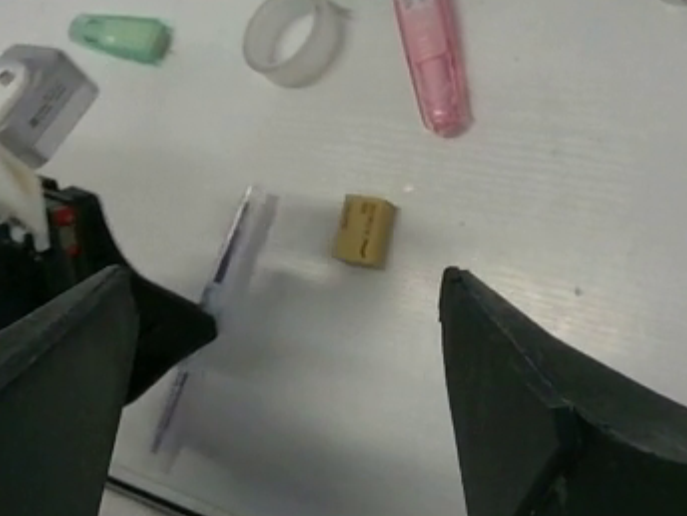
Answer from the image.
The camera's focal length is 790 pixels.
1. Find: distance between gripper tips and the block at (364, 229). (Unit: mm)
226
